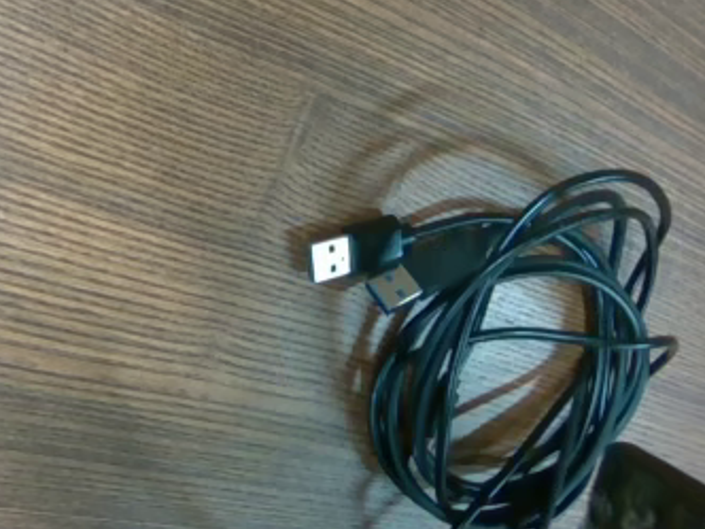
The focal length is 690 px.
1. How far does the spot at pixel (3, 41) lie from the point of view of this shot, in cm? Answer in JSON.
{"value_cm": 14.8}
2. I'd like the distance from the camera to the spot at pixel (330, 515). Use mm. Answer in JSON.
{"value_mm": 232}
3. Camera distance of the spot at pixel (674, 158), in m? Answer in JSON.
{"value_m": 0.266}
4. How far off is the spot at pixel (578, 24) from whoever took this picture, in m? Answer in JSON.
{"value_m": 0.228}
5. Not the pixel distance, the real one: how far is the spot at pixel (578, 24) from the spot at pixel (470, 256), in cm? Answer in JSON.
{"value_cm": 8.4}
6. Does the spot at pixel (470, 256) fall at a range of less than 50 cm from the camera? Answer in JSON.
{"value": true}
